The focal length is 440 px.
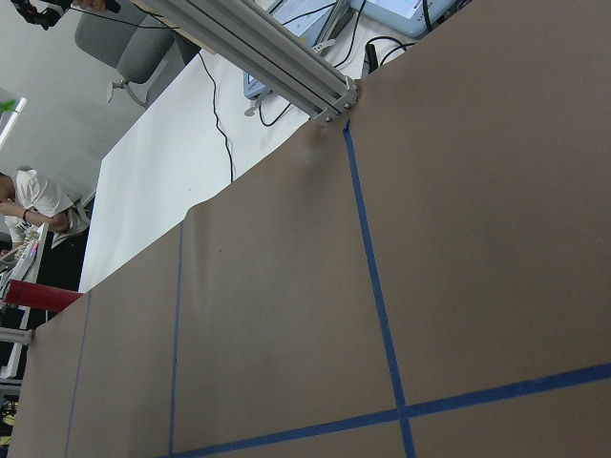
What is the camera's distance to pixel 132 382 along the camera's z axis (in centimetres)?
78.0

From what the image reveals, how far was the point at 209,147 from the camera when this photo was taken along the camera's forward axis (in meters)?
1.083

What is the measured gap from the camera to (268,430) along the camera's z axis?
515 millimetres

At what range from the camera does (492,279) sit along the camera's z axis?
1.251 ft

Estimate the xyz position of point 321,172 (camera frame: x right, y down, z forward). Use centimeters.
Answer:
(2.0, -7.3, 58.5)

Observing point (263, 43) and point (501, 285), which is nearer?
point (501, 285)

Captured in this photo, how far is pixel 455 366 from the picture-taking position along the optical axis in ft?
1.249

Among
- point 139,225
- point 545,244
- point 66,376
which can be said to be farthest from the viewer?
point 139,225

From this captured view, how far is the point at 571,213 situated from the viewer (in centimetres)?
35.2

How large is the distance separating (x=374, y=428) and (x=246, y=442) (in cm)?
19.3

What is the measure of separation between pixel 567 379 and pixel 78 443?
0.892 m

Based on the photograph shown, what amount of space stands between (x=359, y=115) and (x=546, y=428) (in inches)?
15.48

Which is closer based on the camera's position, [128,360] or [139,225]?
[128,360]

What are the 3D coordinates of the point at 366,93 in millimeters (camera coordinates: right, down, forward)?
(77, -171, 565)

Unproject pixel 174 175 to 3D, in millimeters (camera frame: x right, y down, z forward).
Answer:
(-352, -140, 1177)

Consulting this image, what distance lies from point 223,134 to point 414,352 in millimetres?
778

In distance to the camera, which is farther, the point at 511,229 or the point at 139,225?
the point at 139,225

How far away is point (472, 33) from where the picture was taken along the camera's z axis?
1.558 ft

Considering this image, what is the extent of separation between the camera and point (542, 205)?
37.0 cm

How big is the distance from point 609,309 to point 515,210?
10.8cm

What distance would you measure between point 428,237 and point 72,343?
94.5 cm

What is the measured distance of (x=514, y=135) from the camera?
0.406 m

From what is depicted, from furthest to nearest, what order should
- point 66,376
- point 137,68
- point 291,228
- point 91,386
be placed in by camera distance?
point 137,68 → point 66,376 → point 91,386 → point 291,228
